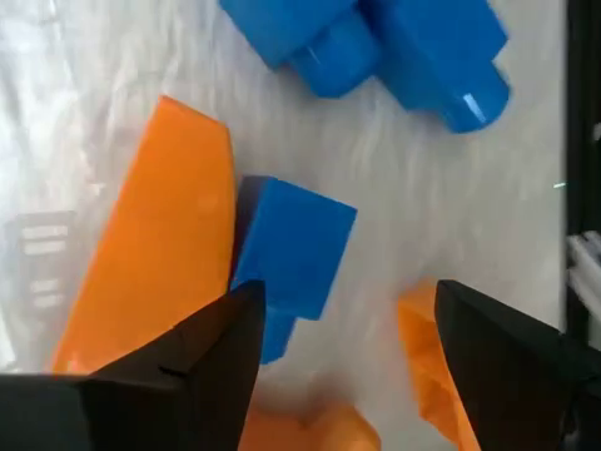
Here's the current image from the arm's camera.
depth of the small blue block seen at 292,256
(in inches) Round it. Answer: About 5 inches.
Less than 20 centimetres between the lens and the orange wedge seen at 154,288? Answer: Yes.
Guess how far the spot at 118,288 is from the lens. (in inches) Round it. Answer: About 4 inches.
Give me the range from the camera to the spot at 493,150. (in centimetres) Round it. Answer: About 19 centimetres.
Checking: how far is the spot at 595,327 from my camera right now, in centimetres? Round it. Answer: About 21 centimetres.
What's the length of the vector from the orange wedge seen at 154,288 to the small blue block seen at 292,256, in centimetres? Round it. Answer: About 4 centimetres.
